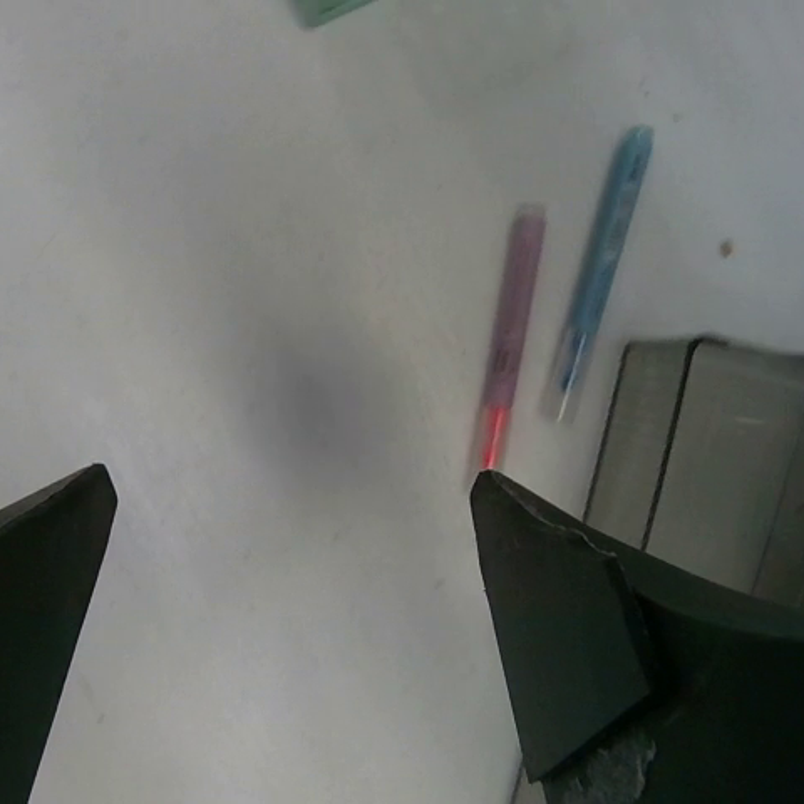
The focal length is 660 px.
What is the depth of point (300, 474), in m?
0.272
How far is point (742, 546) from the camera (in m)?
0.272
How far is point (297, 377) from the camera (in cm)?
26.7
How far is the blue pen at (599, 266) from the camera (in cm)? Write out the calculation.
Real size ~ 11.8 cm
Edge pixels: (556, 417), (641, 126)
Apparent size = sqrt((641 - 556)**2 + (417 - 126)**2) = 303 px
Distance = focal length * real size / apparent size = 660 * 11.8 / 303 = 25.7 cm
